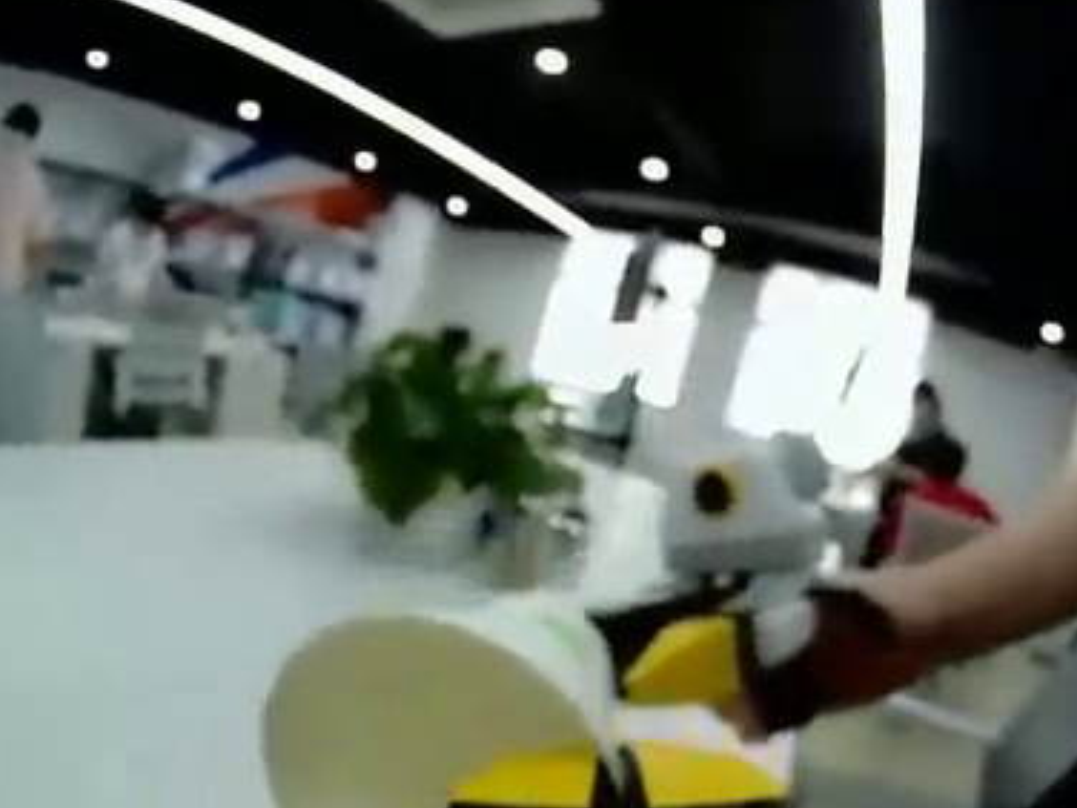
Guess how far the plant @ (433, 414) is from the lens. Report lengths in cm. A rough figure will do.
75 cm
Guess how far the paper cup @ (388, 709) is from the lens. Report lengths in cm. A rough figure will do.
10 cm
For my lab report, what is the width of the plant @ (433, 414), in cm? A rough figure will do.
29 cm
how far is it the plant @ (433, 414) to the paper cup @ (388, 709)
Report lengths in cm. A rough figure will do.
69 cm
